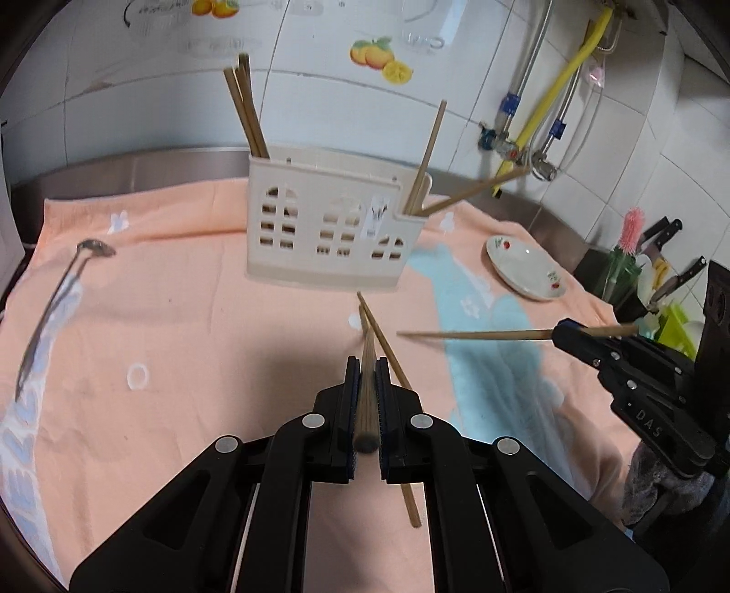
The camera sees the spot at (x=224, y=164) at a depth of 31 cm.
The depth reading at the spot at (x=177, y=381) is 19 cm.
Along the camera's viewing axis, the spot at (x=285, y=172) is 23 cm out.
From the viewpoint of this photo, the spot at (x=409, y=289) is 37 cm away.
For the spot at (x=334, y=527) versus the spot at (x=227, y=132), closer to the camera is the spot at (x=334, y=527).
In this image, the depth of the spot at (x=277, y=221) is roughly 26 cm.
